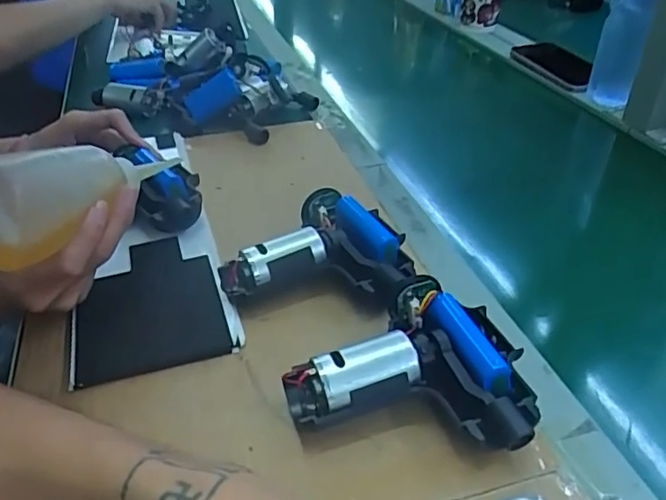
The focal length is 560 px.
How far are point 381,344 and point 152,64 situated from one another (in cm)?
56.0

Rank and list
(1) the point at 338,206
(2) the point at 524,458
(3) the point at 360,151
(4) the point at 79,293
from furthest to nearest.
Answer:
(3) the point at 360,151
(1) the point at 338,206
(4) the point at 79,293
(2) the point at 524,458

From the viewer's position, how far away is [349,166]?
605 millimetres

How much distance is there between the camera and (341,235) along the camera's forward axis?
16.81 inches

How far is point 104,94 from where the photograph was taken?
696mm

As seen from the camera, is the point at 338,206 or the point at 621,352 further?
the point at 621,352

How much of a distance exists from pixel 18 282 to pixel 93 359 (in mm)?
67

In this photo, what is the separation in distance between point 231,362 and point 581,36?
112.6 centimetres

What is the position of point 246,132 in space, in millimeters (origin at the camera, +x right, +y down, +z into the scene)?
(-100, -136, 650)

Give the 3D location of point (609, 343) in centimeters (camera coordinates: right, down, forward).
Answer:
(62.6, 21.1, 127.8)

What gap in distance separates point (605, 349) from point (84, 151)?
1247 millimetres

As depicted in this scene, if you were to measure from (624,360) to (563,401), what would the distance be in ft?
3.72

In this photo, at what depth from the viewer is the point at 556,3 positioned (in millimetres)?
1125

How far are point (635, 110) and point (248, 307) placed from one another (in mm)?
516

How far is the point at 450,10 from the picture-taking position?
3.421ft

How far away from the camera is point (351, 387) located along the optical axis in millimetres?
314

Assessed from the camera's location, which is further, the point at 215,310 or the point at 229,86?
the point at 229,86

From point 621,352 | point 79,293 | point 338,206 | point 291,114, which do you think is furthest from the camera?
point 621,352

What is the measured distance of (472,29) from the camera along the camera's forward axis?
38.18 inches

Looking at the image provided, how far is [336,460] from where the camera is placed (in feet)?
1.02

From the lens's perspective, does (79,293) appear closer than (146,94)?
Yes

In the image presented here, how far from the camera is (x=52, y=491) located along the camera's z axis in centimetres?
23.3

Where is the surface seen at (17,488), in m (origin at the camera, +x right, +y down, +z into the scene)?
(-0.136, 0.103, 0.239)
